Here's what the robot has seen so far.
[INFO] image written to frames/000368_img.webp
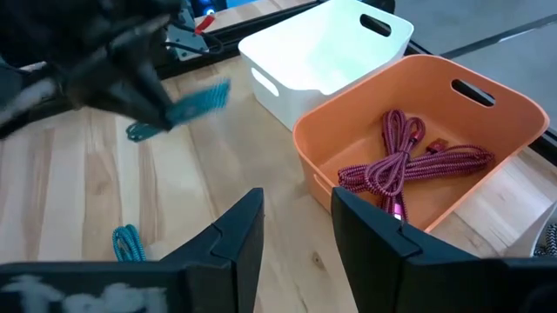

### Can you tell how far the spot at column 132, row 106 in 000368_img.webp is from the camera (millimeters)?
227 mm

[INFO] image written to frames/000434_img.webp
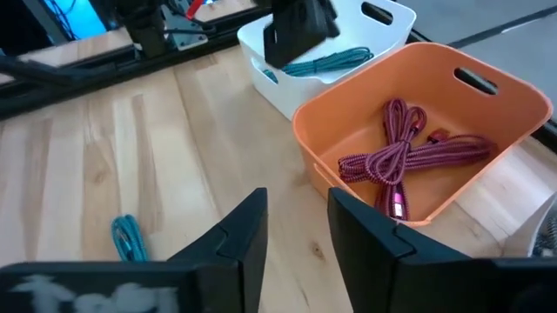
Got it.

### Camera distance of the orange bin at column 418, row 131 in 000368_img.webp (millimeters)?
327 mm

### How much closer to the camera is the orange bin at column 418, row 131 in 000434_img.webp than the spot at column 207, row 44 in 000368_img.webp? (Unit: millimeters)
166 mm

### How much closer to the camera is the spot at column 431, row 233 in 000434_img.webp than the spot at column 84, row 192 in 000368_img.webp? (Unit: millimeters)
77 mm

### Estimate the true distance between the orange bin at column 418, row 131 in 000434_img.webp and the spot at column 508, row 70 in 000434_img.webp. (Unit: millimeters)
1824 mm

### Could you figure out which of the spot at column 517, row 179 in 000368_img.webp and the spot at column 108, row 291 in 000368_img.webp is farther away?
the spot at column 517, row 179 in 000368_img.webp

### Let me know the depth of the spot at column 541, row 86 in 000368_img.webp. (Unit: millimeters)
1567 mm

